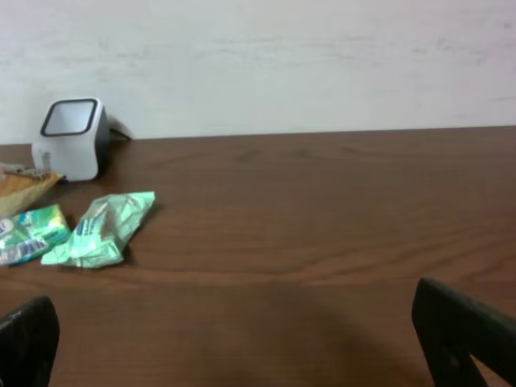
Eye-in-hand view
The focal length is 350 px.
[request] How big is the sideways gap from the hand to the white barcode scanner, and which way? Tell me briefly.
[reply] Probably 0.213 m to the left.
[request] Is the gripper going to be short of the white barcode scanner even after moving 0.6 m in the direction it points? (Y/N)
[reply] N
